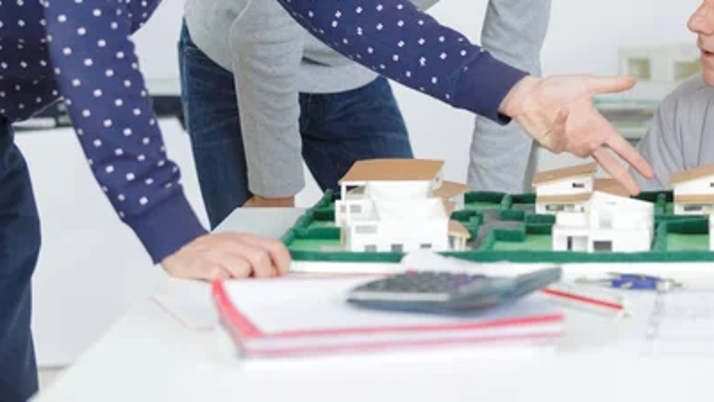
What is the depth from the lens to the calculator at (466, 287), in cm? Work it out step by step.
Edge pixels: (348, 292), (547, 287)
Real size across the view: about 16.7 cm
Size in the image = sqrt((547 - 348)^2 + (292 - 287)^2) = 199 px
Focal length: about 1470 px
Depth = focal length * real size / size in the image = 1470 * 16.7 / 199 = 123.4 cm
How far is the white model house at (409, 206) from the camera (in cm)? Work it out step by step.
Edge pixels: (335, 205), (454, 205)
Real size across the view: about 12.4 cm
Size in the image = 454 - 335 = 119 px
Depth = focal length * real size / size in the image = 1470 * 12.4 / 119 = 153.2 cm
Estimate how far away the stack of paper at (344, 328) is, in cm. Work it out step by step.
Edge pixels: (218, 317), (563, 317)
Real size across the view: about 28.4 cm
Size in the image = 563 - 218 = 345 px
Depth = focal length * real size / size in the image = 1470 * 28.4 / 345 = 121.0 cm
